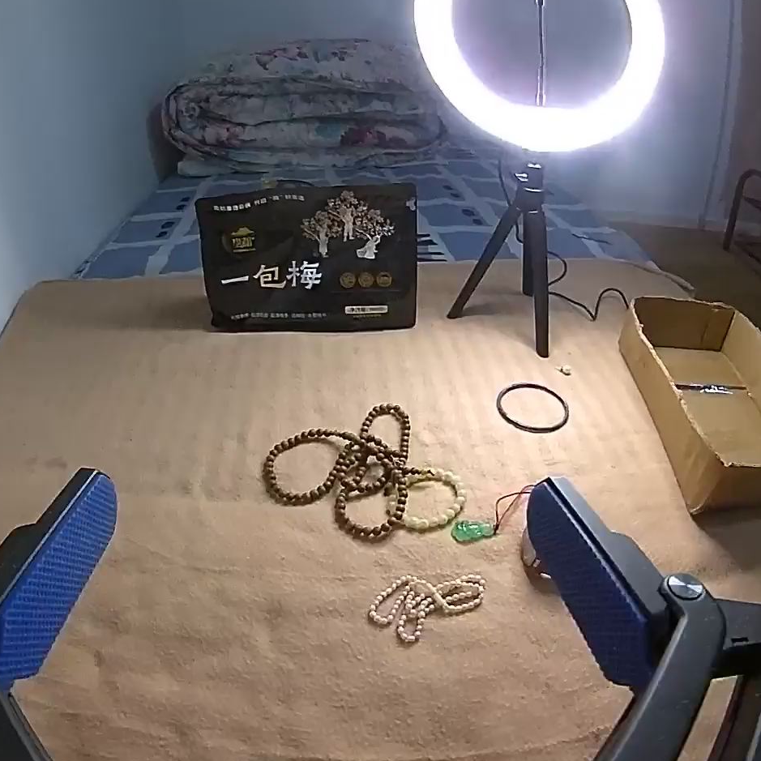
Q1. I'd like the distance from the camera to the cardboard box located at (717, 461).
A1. 27.6 centimeters.

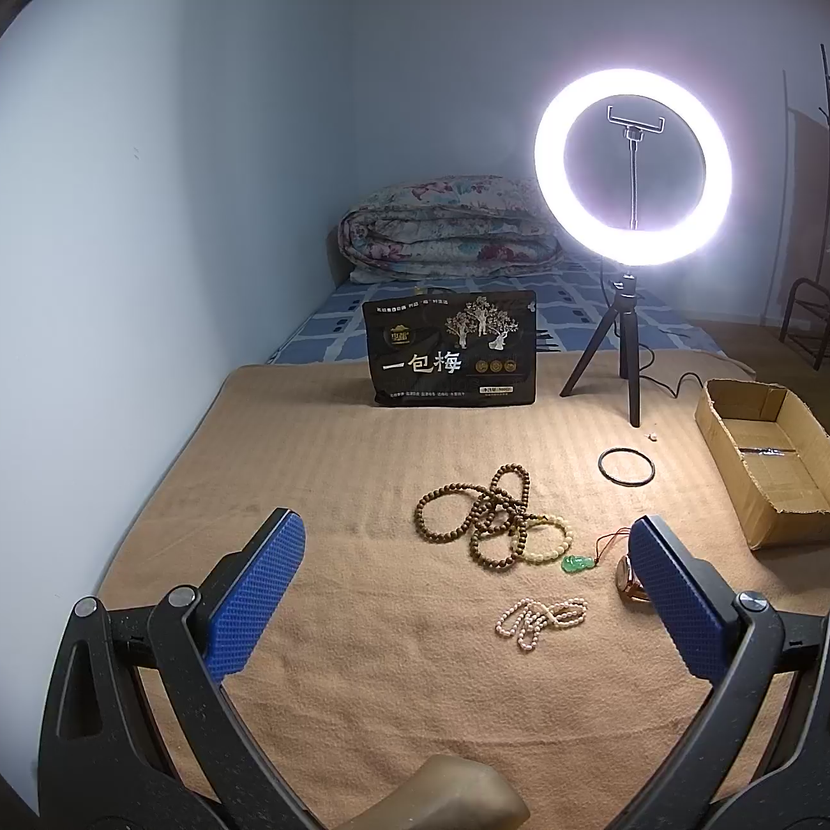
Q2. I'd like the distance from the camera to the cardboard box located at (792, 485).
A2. 36.6 centimeters.

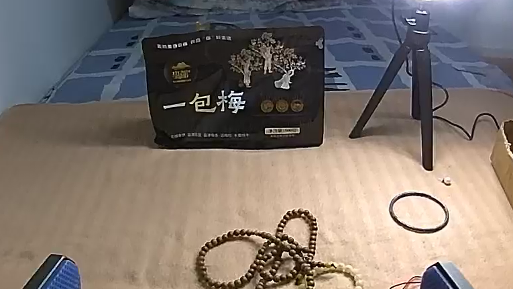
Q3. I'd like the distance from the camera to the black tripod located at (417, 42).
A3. 49.3 centimeters.

